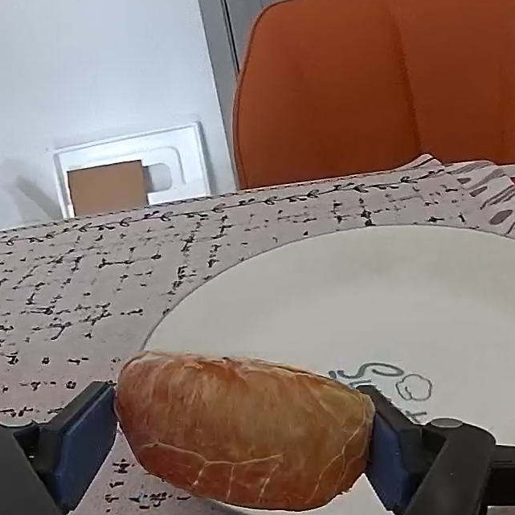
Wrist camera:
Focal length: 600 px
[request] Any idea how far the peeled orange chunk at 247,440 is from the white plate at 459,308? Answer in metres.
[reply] Around 0.203 metres
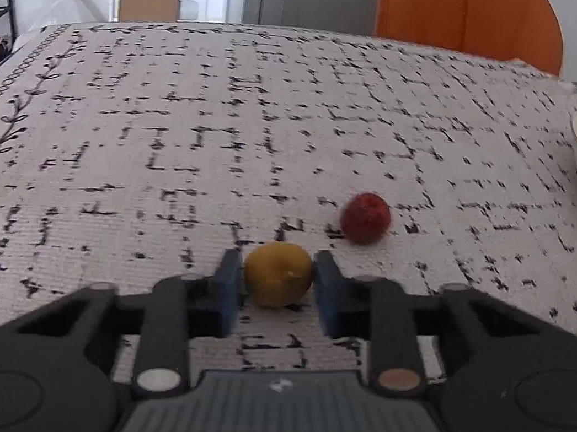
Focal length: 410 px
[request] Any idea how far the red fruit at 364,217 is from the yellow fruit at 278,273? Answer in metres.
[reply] Around 0.067 metres
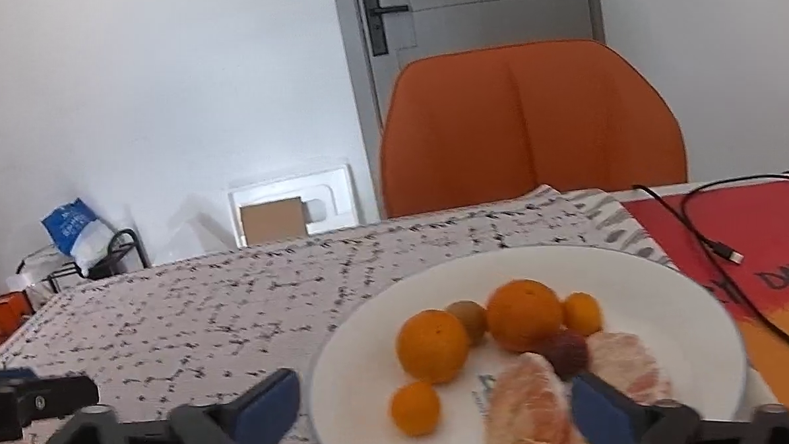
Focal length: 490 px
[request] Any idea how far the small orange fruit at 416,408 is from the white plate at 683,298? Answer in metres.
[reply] Around 0.150 metres
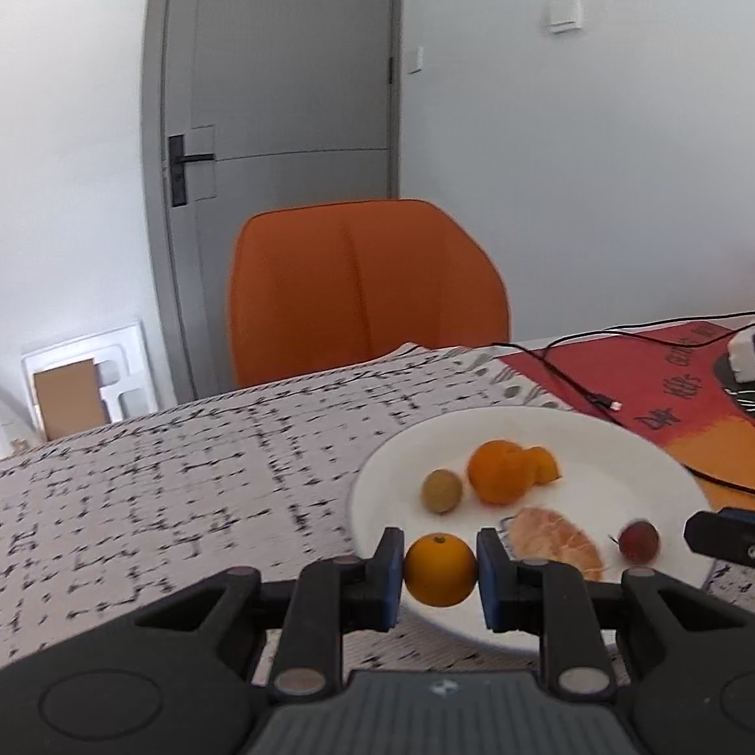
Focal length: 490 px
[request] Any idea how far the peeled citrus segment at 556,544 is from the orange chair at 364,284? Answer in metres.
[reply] Around 0.621 metres
